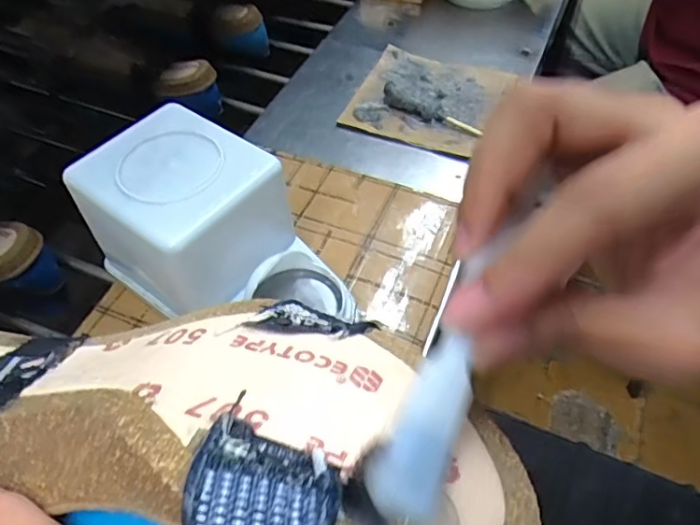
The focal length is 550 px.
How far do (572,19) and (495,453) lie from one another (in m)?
1.041

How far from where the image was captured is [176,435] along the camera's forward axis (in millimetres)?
130

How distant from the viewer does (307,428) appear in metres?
0.136

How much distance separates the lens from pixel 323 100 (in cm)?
56.6

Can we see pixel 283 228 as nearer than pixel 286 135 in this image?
Yes

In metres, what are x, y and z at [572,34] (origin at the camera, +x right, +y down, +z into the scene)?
(0.400, -0.411, 0.996)

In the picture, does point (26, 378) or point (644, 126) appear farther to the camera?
point (26, 378)

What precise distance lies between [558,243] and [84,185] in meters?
0.293

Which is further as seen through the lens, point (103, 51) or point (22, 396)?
point (103, 51)

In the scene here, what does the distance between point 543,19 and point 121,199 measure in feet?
2.047

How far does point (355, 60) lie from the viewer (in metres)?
0.608

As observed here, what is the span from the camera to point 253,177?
34.5 cm

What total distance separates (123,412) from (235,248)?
8.69 inches

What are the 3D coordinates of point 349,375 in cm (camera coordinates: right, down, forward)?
(0.0, 3.2, 15.6)

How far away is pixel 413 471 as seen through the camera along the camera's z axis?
0.110 meters

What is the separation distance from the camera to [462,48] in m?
0.642

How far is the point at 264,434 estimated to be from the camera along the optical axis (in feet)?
0.432

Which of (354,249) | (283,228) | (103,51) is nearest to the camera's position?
(283,228)

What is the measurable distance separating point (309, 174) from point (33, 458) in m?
0.361

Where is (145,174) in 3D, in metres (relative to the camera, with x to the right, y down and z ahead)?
(-0.126, -0.054, 0.342)

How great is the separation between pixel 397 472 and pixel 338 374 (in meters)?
0.050

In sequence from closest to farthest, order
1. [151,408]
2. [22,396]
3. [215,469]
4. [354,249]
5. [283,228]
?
[215,469], [151,408], [22,396], [283,228], [354,249]

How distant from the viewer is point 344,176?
486 mm
